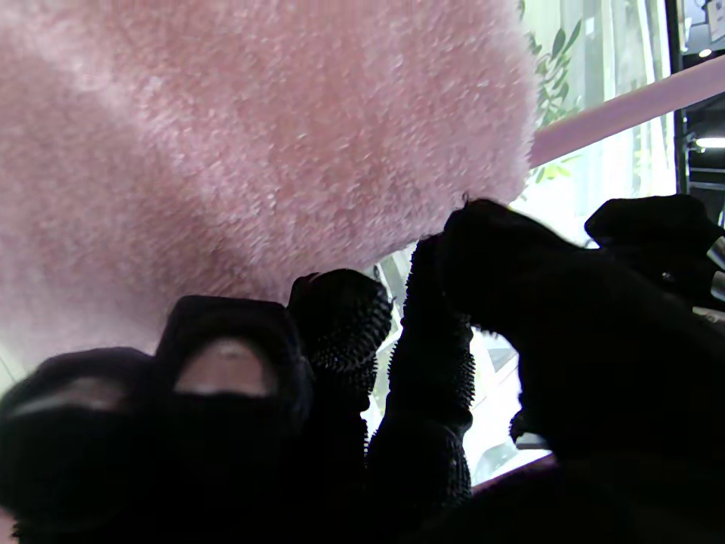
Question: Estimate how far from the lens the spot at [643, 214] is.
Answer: It's 19.2 cm away.

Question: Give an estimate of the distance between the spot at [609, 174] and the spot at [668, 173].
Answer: approx 15.2 cm

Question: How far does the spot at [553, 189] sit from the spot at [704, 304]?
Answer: Somewhere around 67.5 cm.

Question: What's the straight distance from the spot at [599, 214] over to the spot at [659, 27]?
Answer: That's roughly 83.1 cm.

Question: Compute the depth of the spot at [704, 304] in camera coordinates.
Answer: 18.0 cm.

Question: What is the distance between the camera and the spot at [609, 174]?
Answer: Close to 83.4 cm.

